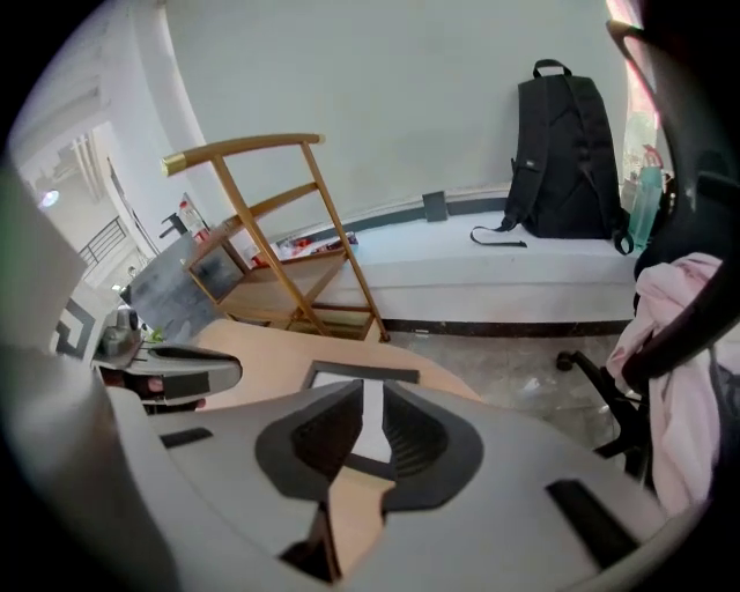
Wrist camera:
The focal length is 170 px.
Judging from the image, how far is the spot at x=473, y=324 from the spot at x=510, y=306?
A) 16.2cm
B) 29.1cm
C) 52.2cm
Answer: A) 16.2cm
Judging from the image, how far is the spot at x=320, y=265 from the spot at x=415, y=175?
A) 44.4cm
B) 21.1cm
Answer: A) 44.4cm
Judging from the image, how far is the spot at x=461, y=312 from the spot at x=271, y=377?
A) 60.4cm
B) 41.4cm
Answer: A) 60.4cm
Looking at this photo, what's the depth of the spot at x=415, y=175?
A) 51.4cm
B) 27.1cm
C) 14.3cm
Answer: A) 51.4cm
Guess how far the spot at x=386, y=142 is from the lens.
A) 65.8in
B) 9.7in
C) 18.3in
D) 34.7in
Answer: C) 18.3in
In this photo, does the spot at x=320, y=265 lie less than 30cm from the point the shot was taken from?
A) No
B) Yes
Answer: A) No
